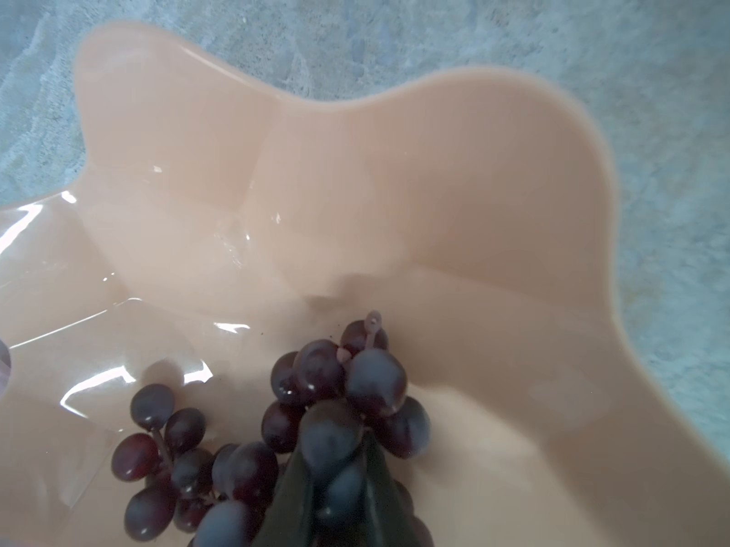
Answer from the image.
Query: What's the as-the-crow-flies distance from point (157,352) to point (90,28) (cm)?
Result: About 16.3 centimeters, straight-line.
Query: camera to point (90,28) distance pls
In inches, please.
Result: Depth: 5.9 inches.
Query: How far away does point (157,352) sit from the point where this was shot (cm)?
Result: The depth is 13.5 centimeters.
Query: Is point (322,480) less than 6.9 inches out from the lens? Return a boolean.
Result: True
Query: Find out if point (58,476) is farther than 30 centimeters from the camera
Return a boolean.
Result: False
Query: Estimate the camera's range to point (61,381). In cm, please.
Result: The camera is 13.0 centimeters from point (61,381).
